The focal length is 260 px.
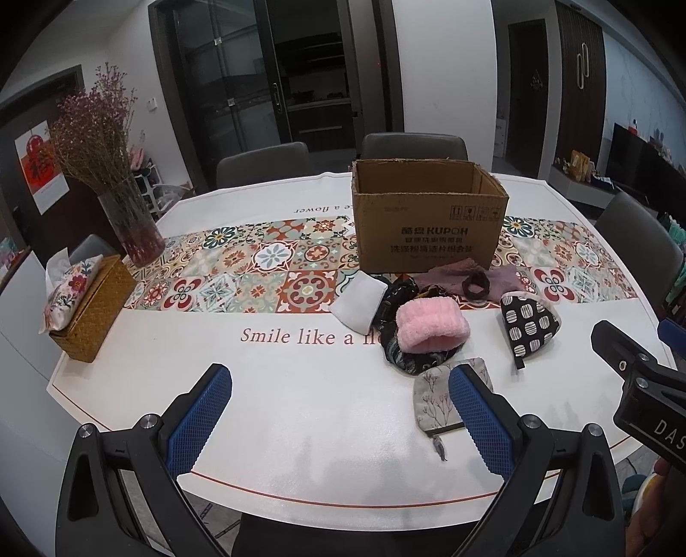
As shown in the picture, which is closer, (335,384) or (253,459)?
(253,459)

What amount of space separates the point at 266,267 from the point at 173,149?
1814 mm

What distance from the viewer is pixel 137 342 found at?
401 millimetres

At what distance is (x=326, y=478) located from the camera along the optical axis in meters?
0.235

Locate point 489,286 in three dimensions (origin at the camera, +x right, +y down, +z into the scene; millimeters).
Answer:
(245, -8, 383)

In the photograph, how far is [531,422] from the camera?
0.061 metres

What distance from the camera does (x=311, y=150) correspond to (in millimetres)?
3333

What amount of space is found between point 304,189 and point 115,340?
0.662 m

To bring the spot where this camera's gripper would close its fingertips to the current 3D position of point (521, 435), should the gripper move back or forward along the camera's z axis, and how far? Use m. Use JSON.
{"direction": "back", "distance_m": 0.072}

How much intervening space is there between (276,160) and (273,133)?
0.981m

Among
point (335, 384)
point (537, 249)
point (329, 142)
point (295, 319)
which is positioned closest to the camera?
point (335, 384)

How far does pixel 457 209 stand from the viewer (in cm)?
33.6

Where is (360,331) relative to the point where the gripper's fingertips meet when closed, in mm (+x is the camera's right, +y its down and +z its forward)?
(28, 21, 233)

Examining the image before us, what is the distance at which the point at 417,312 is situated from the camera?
11.66 inches

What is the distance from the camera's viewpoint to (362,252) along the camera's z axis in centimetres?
41.5

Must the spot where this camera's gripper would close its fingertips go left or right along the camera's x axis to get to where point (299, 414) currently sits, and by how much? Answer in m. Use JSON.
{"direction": "left", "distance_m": 0.049}

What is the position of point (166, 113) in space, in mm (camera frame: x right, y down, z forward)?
(-1256, -1291, 1272)

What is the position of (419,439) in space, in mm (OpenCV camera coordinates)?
(89, 166, 254)

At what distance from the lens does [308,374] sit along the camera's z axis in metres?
0.333

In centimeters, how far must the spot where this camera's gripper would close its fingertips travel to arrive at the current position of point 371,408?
19.4

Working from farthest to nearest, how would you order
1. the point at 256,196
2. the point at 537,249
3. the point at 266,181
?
1. the point at 266,181
2. the point at 256,196
3. the point at 537,249

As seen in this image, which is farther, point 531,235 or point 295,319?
point 531,235

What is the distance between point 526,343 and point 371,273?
0.276 meters

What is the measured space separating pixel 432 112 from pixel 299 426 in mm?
1659

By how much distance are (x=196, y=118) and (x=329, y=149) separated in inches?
86.74

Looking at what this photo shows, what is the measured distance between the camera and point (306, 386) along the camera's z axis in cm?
32.0

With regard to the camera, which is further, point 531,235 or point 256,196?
point 256,196
